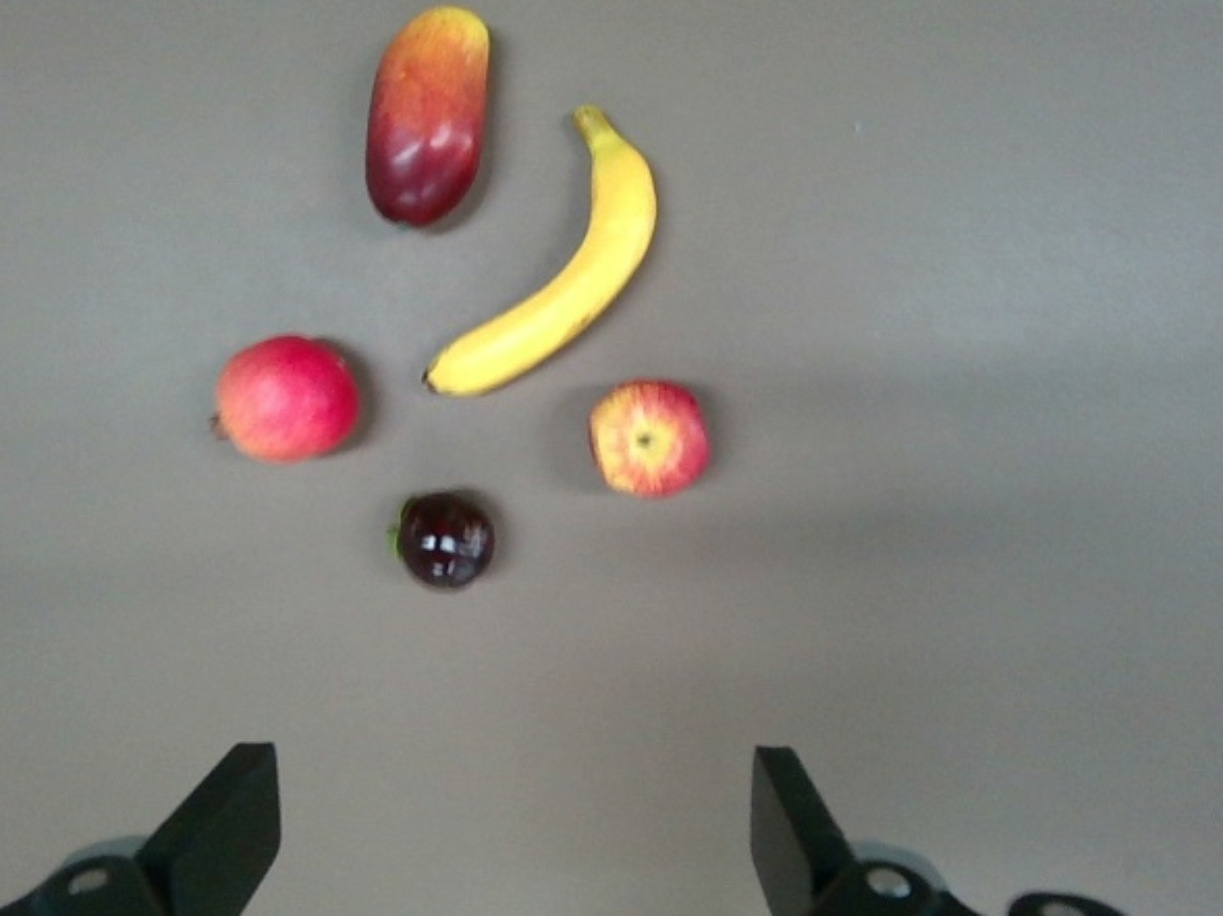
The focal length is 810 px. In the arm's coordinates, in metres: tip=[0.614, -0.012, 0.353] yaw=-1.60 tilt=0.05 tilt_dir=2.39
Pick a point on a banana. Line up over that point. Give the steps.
Banana: pixel (497, 352)
Where the gripper would land: (568, 509)
Error right in the image: about -0.038 m
Error up in the image: about 0.101 m
Image right, in the arm's axes = (cos(yaw), sin(yaw)) = (cos(-1.60), sin(-1.60)) = (-0.029, -1.000)
Image up, in the arm's axes = (-sin(yaw), cos(yaw)) = (1.000, -0.029)
Move = error right * image right + error up * image up = -0.038 * (-0.029, -1.000) + 0.101 * (1.000, -0.029) = (0.102, 0.035) m
New position = tip + move = (0.614, -0.012) + (0.102, 0.035) = (0.716, 0.023) m
Distance to move = sqrt(0.102^2 + 0.035^2) = 0.108 m
Lined up to begin with (within 0.02 m)? 0.108 >= 0.02, so no
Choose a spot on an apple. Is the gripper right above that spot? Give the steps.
Apple: pixel (648, 428)
Where the gripper would land: (568, 509)
Error right in the image: about 0.048 m
Error up in the image: about 0.055 m
Image right, in the arm's axes = (cos(yaw), sin(yaw)) = (cos(-1.60), sin(-1.60)) = (-0.029, -1.000)
Image up, in the arm's axes = (-sin(yaw), cos(yaw)) = (1.000, -0.029)
Move = error right * image right + error up * image up = 0.048 * (-0.029, -1.000) + 0.055 * (1.000, -0.029) = (0.054, -0.050) m
New position = tip + move = (0.614, -0.012) + (0.054, -0.050) = (0.668, -0.062) m
Distance to move = sqrt(0.054^2 + (-0.050)^2) = 0.074 m
Lined up (within 0.02 m)? 0.074 >= 0.02, so no
